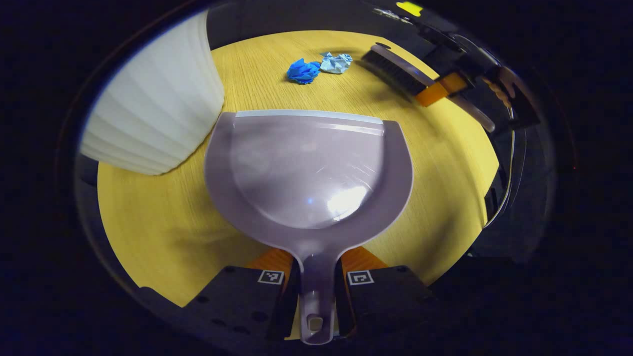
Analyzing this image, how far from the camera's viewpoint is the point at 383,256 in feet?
0.58

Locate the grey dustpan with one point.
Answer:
(309, 170)

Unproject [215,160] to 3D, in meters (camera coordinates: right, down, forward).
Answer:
(-0.098, -0.019, 0.131)

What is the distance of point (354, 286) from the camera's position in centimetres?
6.2

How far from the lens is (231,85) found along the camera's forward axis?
0.19 meters

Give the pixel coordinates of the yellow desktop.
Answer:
[146, 212]

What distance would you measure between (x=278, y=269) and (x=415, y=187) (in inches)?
8.34

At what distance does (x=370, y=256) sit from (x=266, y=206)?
106 mm

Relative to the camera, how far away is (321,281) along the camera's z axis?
0.310 feet

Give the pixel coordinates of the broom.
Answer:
(396, 70)

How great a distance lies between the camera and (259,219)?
0.445 feet

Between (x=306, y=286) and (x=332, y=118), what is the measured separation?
0.18 m

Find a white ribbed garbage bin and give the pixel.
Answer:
[156,105]

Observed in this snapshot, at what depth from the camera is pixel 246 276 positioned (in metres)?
0.07

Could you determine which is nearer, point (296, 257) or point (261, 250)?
point (296, 257)

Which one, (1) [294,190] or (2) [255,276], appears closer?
(2) [255,276]

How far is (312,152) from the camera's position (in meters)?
0.16

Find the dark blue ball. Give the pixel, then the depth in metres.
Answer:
[303, 71], 0.181 metres

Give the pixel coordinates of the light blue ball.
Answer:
[336,63]

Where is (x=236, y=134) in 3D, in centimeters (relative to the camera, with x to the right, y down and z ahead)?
(-8.9, -5.6, 15.6)

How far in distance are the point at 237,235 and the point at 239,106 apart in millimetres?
200

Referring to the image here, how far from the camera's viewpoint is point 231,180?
0.474 ft

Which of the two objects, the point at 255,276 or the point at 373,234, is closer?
the point at 255,276
